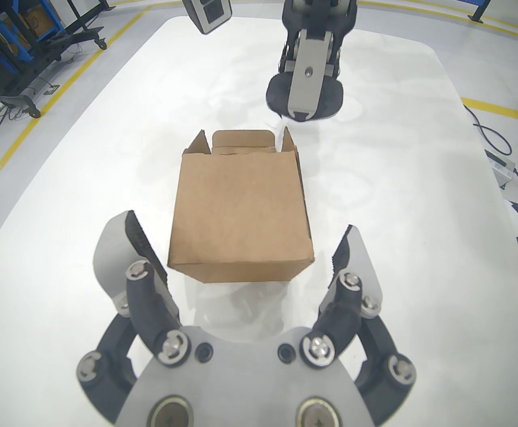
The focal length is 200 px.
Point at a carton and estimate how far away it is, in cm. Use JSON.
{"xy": [243, 206], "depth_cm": 11.3}
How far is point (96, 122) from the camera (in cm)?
27.7
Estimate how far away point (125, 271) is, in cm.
7.6
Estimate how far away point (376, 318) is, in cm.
7.7
